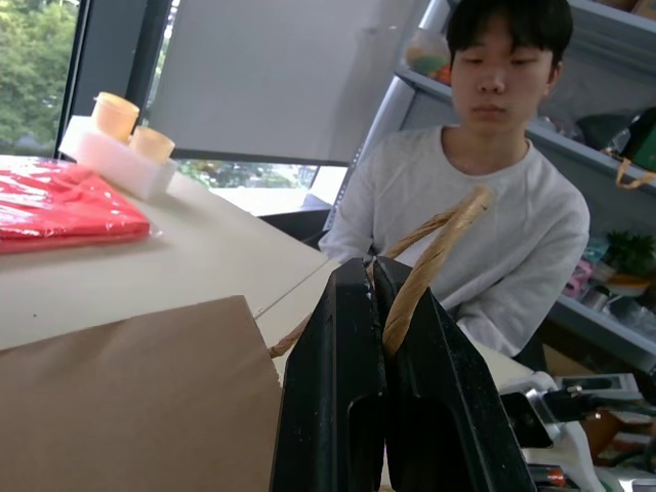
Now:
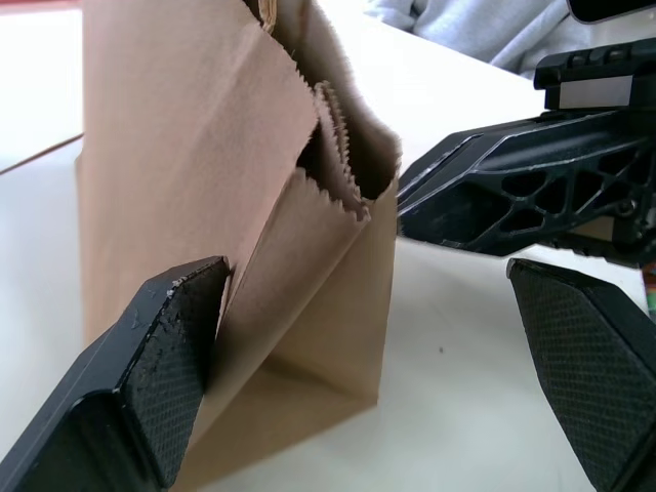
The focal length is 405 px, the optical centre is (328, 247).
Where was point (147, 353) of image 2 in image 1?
on the gripper
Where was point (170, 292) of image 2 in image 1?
on the gripper
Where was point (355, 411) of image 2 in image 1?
out of view
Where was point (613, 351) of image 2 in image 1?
on the gripper
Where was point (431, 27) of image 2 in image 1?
hidden
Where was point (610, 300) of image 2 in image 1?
on the gripper
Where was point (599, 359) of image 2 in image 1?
on the gripper
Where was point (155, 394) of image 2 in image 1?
on the gripper
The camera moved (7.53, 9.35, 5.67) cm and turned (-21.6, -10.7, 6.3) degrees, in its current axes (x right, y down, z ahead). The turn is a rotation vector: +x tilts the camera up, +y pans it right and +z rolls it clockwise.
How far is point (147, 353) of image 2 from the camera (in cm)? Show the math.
Match in image 1: it moves with the camera, so can't triangulate
Depth by eye ≈ 6.1 cm
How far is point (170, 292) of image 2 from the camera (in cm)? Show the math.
Match in image 1: it moves with the camera, so can't triangulate
Depth by eye ≈ 6.9 cm
